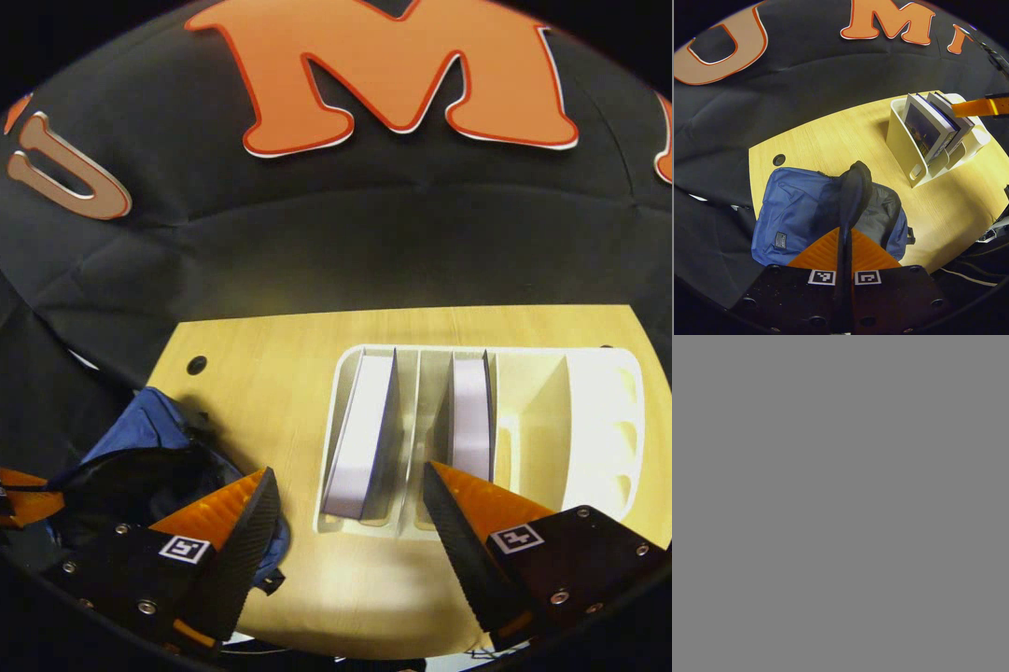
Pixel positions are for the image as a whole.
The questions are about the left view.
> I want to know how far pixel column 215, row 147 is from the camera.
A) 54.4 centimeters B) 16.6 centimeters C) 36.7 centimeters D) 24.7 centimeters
D
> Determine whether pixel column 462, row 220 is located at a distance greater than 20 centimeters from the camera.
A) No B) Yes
B
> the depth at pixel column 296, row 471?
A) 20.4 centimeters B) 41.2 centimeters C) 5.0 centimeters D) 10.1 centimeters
B
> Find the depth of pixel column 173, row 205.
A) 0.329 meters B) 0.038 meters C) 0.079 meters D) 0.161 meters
A
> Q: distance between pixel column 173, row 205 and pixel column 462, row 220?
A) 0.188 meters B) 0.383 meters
B
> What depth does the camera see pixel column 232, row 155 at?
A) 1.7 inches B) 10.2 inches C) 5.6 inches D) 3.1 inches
B
